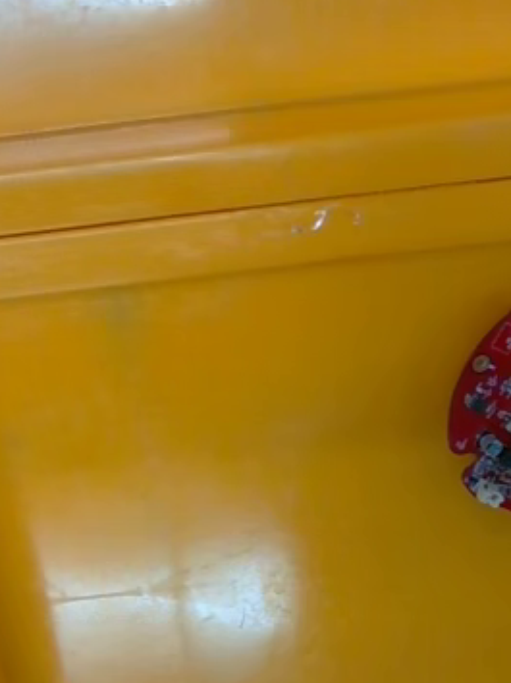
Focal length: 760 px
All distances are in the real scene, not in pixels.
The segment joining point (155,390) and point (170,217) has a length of 3.8 inches.
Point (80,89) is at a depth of 9.3 inches.
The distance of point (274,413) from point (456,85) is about 4.9 inches.
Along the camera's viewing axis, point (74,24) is 9.1 inches out.
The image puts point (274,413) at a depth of 10.6 inches.
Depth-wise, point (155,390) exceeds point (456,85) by 1.4 inches.
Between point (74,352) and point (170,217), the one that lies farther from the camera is point (74,352).
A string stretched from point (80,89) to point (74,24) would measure 0.7 inches.
